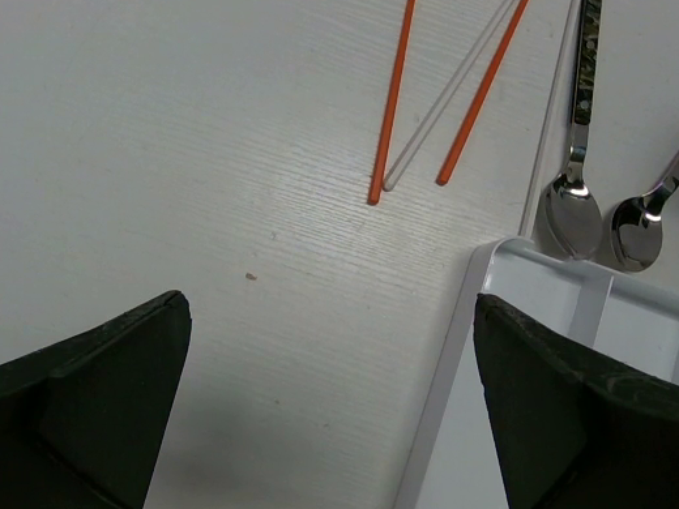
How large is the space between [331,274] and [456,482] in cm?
15.4

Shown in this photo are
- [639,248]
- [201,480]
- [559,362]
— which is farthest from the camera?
[639,248]

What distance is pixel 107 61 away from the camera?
327 millimetres

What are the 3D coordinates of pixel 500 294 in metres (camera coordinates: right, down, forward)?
(0.107, 0.026, 0.337)

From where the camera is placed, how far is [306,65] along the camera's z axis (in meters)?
0.340

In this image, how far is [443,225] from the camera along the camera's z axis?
340mm

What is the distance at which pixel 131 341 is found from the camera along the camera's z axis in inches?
4.37

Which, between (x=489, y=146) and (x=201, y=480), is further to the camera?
(x=489, y=146)

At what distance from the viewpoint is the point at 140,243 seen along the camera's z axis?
0.319 metres

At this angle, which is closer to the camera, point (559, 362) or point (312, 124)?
point (559, 362)

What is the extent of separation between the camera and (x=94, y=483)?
3.81 inches

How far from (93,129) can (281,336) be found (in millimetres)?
176

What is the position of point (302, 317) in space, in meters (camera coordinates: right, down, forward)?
(-0.023, 0.040, 0.325)

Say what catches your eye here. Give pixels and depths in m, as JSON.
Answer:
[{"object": "dark-handled spoon", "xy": [577, 124], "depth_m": 0.347}]

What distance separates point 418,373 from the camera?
33.0 cm

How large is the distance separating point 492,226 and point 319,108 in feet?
0.460

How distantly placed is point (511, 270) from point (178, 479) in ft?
0.809

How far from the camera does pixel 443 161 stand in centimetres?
34.4
